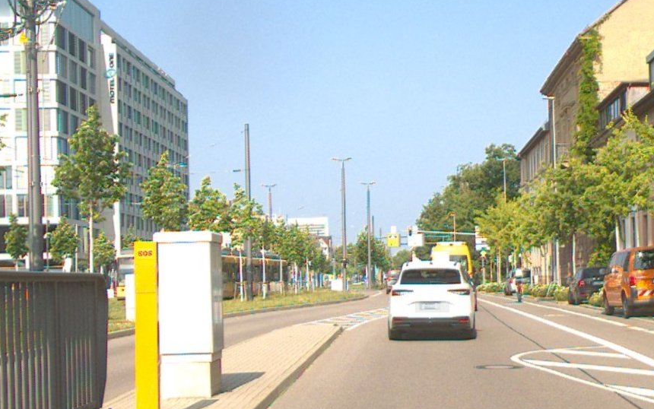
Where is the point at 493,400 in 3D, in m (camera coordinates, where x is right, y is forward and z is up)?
(1.98, 14.45, -2.22)

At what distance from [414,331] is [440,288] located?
102 cm

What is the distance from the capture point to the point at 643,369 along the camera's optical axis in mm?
18303

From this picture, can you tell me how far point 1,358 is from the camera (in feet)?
21.7

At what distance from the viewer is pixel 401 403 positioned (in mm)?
14316

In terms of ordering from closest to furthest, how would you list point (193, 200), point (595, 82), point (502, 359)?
point (502, 359) → point (193, 200) → point (595, 82)

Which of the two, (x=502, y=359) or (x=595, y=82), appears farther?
(x=595, y=82)

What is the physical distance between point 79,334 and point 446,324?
1669cm

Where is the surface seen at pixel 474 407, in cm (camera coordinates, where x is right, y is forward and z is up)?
(167, 1377, -220)

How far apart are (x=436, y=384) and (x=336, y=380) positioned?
1525 millimetres

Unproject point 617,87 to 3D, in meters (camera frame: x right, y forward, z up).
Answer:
(17.57, 73.70, 6.81)

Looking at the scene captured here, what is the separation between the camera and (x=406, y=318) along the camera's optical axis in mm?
24509

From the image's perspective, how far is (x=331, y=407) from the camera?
46.1 feet

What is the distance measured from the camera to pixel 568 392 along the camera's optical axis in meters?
15.1

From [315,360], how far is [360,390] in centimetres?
413

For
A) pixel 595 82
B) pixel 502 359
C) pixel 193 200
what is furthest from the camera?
pixel 595 82

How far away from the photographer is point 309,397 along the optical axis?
14.9 meters

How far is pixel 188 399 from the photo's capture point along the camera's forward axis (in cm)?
1371

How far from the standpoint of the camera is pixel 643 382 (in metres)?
16.4

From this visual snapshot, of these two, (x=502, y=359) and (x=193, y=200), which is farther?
(x=193, y=200)

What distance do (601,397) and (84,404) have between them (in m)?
7.98

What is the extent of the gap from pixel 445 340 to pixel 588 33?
5154 cm
